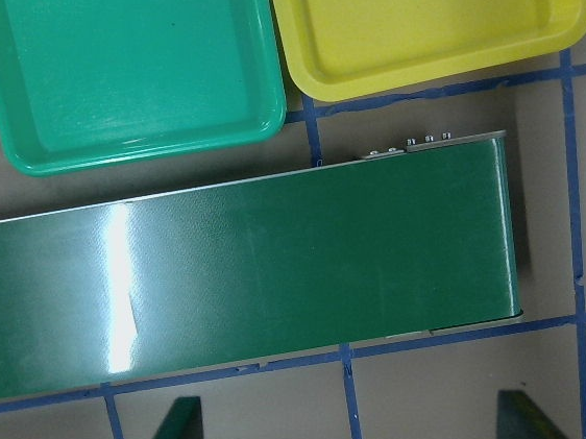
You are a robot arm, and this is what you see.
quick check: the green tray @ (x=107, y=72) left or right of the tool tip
Left

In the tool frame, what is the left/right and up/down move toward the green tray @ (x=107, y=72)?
Left by 19.5 cm; up by 16.7 cm

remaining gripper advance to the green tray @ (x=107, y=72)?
About 29.4 cm

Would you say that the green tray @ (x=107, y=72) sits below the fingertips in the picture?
No

